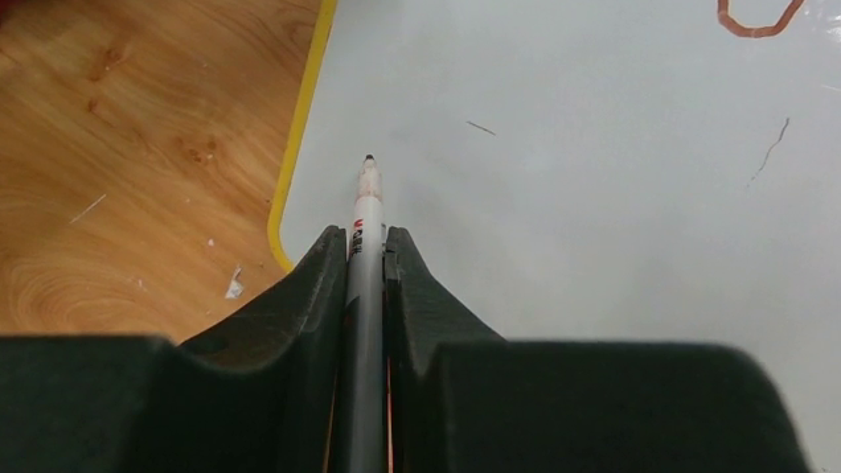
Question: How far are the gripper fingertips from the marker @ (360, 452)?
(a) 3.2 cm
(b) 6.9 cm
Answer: b

